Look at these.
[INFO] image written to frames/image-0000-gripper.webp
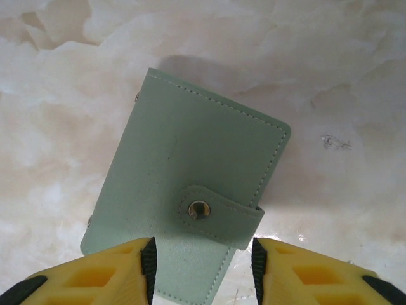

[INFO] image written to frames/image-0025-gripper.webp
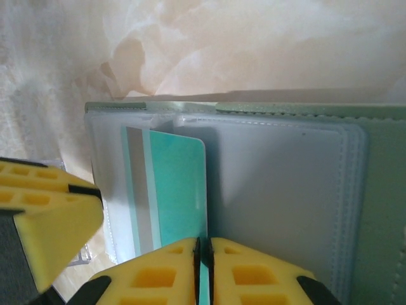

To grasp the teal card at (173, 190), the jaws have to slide left.
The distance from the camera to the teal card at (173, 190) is 10.1 cm.
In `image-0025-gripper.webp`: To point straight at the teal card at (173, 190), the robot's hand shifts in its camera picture up.
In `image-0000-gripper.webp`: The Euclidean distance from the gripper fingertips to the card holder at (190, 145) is 4.6 cm.
